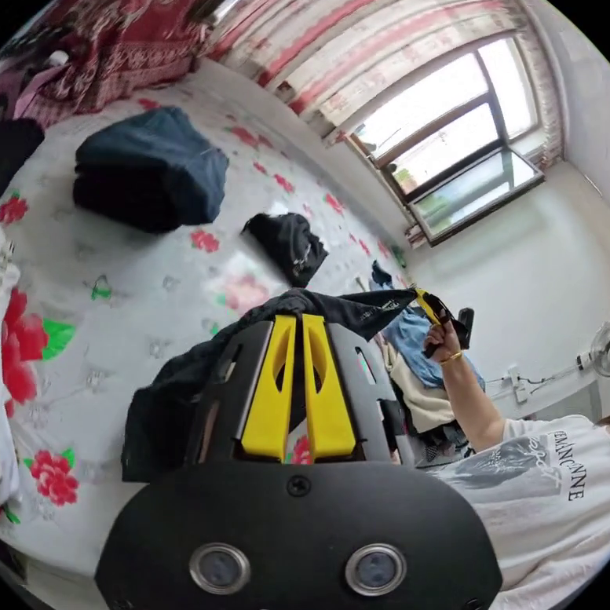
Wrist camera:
Depth reading at the surface at (312, 141)?
5.0 feet
The surface at (462, 303) is how far from the camera?
6.9 feet
Check whether the surface at (287, 121) lies at a greater depth than the surface at (385, 182).
no
